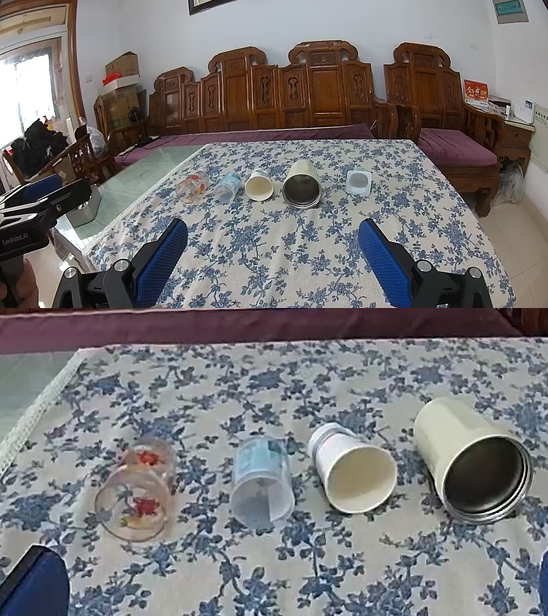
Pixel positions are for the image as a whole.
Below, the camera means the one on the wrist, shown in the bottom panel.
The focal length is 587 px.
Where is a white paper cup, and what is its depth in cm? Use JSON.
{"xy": [352, 468], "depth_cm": 53.5}
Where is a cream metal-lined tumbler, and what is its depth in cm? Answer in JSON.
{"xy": [471, 457], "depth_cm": 53.3}
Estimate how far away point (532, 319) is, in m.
1.287
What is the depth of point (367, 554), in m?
0.492
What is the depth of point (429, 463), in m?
0.555
